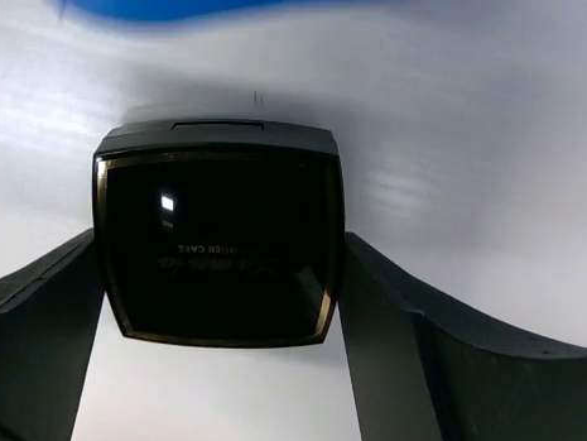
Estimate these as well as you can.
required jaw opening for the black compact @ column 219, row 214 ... 6.5 cm
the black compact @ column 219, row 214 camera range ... 12.6 cm
